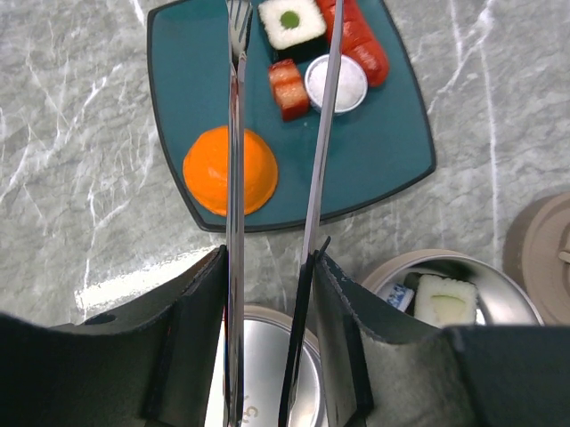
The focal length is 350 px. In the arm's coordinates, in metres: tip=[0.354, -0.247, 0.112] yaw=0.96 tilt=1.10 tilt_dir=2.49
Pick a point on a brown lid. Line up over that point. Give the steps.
Brown lid: pixel (537, 245)
Going straight down, the gripper lands at: (264, 270)
Gap right in the image ≈ 0.192 m
Gap up in the image ≈ 0.019 m
Image right, in the arm's axes = (cos(yaw), sin(yaw)) = (cos(0.96), sin(0.96)) = (0.574, 0.819)
Image up, in the arm's axes = (-sin(yaw), cos(yaw)) = (-0.819, 0.574)
Move = gap right × image right + gap up × image up = 0.192 × (0.574, 0.819) + 0.019 × (-0.819, 0.574) = (0.095, 0.168) m
Target = tip + move = (0.354, -0.247) + (0.095, 0.168) = (0.449, -0.079) m
Distance to move = √(0.095² + 0.168²) = 0.193 m
Lined up before the move (within 0.02 m)? 0.193 ≥ 0.02, so no
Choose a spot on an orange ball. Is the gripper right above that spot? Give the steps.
Orange ball: pixel (205, 168)
Going straight down, the gripper lands at: (264, 270)
Gap right in the image ≈ -0.039 m
Gap up in the image ≈ 0.058 m
Image right, in the arm's axes = (cos(yaw), sin(yaw)) = (cos(0.96), sin(0.96)) = (0.574, 0.819)
Image up, in the arm's axes = (-sin(yaw), cos(yaw)) = (-0.819, 0.574)
Move = gap right × image right + gap up × image up = -0.039 × (0.574, 0.819) + 0.058 × (-0.819, 0.574) = (-0.070, 0.001) m
Target = tip + move = (0.354, -0.247) + (-0.070, 0.001) = (0.284, -0.246) m
Distance to move = √((-0.070)² + 0.001²) = 0.070 m
Lined up (within 0.02 m)? 0.070 ≥ 0.02, so no
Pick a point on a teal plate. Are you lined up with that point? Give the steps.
Teal plate: pixel (380, 146)
Going straight down, the gripper lands at: (264, 270)
Gap right in the image ≈ 0.081 m
Gap up in the image ≈ 0.087 m
Image right, in the arm's axes = (cos(yaw), sin(yaw)) = (cos(0.96), sin(0.96)) = (0.574, 0.819)
Image up, in the arm's axes = (-sin(yaw), cos(yaw)) = (-0.819, 0.574)
Move = gap right × image right + gap up × image up = 0.081 × (0.574, 0.819) + 0.087 × (-0.819, 0.574) = (-0.025, 0.116) m
Target = tip + move = (0.354, -0.247) + (-0.025, 0.116) = (0.329, -0.131) m
Distance to move = √((-0.025)² + 0.116²) = 0.119 m
Lined up (within 0.02 m)? 0.119 ≥ 0.02, so no
